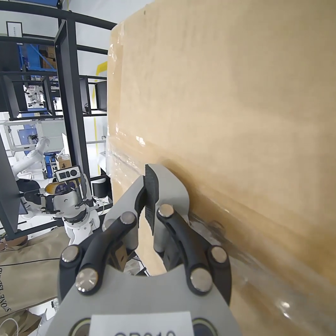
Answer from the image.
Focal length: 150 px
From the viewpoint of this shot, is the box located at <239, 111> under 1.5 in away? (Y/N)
N

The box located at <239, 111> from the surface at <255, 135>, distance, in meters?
0.013 m

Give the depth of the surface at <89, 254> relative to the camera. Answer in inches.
2.4 in

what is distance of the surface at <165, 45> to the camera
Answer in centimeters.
9.2 cm

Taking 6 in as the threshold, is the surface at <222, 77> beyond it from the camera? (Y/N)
N

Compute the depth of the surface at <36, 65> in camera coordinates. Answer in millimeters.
2414 mm

